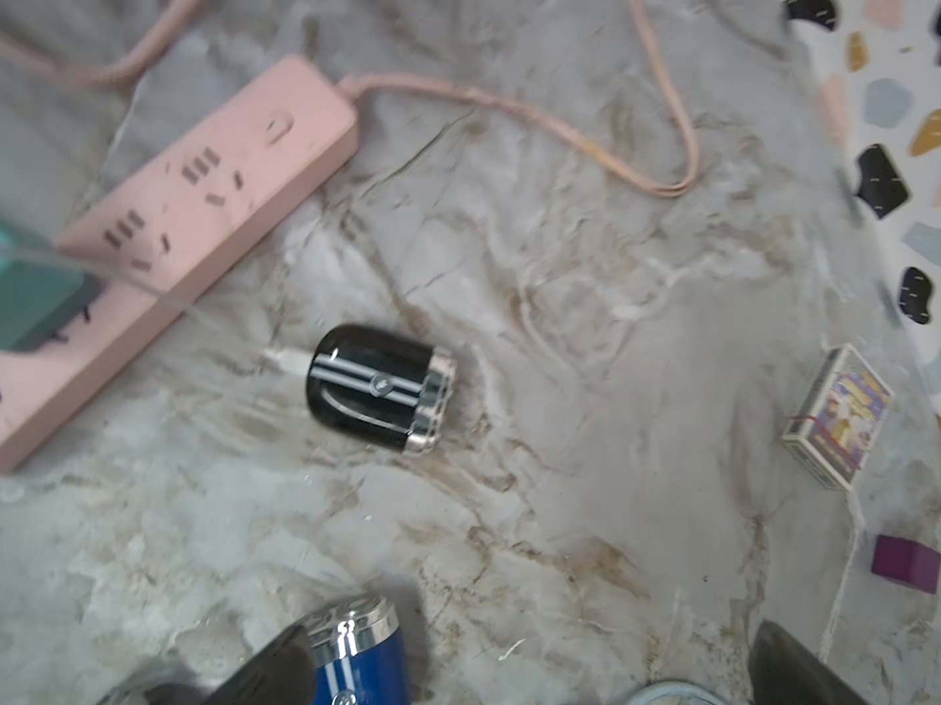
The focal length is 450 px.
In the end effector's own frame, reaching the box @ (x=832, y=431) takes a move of 21.7 cm to the right, 8.1 cm down and 22.0 cm forward.
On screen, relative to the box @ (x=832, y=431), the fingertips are lower.
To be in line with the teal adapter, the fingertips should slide 19.0 cm to the left.
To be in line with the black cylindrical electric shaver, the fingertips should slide 7.9 cm to the left.
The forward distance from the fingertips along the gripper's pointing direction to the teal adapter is 9.3 cm.
